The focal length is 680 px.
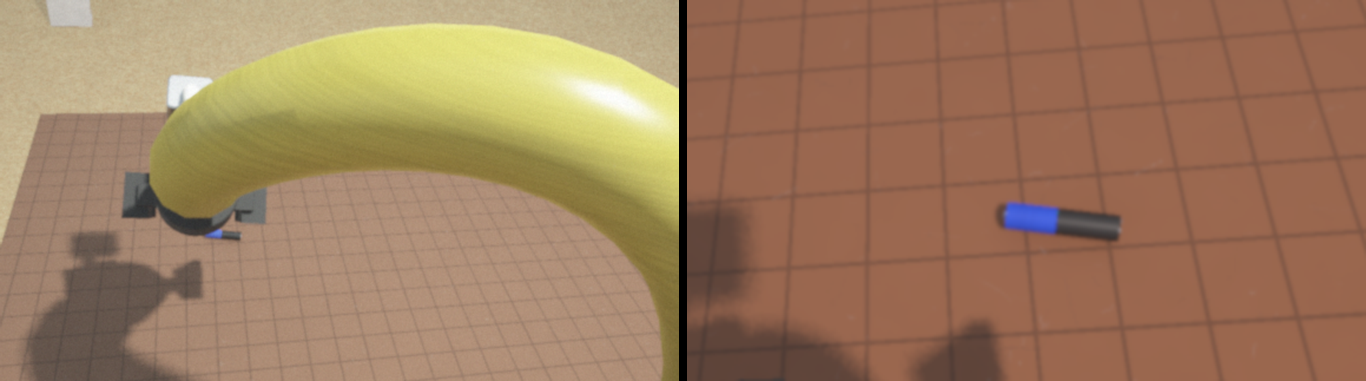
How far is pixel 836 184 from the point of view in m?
0.281

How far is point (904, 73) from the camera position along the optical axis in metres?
0.306

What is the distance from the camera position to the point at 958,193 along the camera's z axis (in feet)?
0.923

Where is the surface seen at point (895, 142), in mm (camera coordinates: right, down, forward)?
(-57, -21, 290)

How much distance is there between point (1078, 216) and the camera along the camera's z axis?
26.8cm

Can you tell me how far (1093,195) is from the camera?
283mm

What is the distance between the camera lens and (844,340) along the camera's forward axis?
253mm

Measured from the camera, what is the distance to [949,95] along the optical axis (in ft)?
0.989

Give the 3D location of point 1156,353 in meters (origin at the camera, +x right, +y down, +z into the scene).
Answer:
(0.046, 0.059, 0.257)

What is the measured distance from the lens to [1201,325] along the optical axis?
0.860ft

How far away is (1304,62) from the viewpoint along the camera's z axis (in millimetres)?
314
